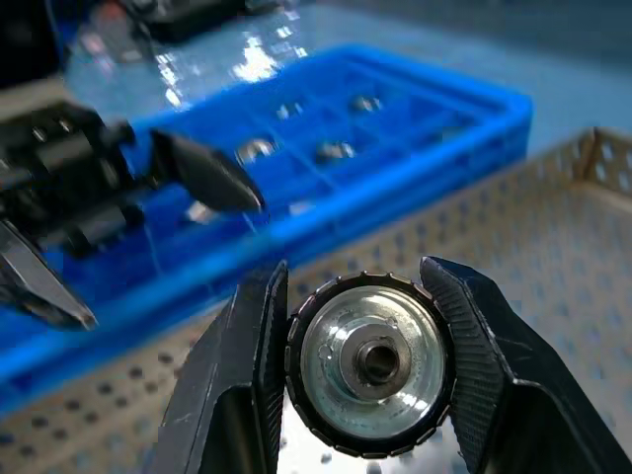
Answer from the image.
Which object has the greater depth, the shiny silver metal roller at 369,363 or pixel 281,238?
pixel 281,238
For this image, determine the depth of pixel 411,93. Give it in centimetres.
roughly 30.1 cm
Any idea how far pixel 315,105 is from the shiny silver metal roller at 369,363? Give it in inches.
roughly 12.2 in
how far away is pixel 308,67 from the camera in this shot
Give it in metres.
roughly 0.376 m
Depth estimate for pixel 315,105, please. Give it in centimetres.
roughly 34.7 cm
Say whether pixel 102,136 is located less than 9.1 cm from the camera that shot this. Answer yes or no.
no
